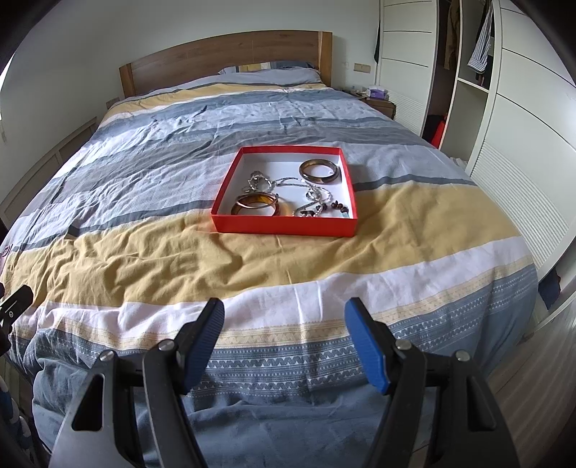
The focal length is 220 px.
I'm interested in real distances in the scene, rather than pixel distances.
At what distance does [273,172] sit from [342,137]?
26.9 centimetres

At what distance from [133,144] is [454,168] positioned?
42.08 inches

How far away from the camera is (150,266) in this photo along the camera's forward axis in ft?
0.859

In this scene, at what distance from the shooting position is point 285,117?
67.7 centimetres

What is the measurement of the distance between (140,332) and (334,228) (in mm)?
277

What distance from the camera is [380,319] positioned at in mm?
215

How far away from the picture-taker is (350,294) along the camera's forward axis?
0.753 ft

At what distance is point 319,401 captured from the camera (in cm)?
16.8

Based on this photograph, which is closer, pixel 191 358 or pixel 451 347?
pixel 191 358

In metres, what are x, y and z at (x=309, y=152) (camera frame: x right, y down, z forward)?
(0.049, -0.181, 0.418)

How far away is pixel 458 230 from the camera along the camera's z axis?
0.295 metres

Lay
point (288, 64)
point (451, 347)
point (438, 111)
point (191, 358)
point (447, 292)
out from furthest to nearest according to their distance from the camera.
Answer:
1. point (288, 64)
2. point (438, 111)
3. point (447, 292)
4. point (451, 347)
5. point (191, 358)

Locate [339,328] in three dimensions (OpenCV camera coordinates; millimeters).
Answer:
(55, 86, 203)

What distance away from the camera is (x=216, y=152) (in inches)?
19.55

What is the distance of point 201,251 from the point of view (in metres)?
0.287

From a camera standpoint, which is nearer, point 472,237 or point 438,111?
point 472,237

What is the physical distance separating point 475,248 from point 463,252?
36mm
